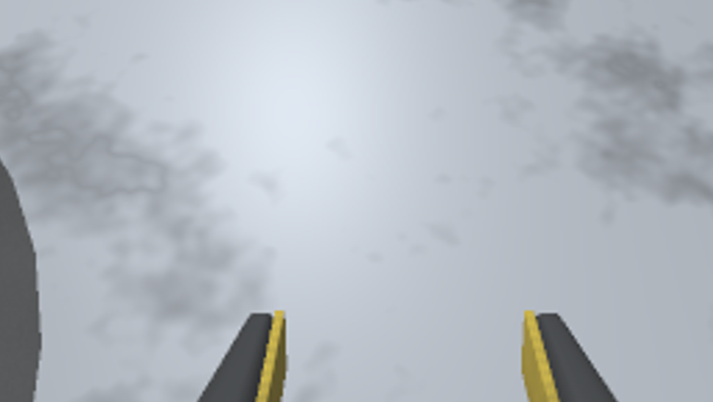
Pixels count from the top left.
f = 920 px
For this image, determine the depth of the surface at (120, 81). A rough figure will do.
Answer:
22 cm
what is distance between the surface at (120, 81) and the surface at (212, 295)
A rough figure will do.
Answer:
7 cm
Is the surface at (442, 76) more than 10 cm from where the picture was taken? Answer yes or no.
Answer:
yes
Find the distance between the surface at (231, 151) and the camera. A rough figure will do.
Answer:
20 cm
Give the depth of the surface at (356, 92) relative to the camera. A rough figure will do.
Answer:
22 cm
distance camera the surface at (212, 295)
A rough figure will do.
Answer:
18 cm
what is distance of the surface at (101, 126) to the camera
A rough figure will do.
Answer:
21 cm
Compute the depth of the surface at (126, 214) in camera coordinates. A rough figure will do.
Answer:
19 cm
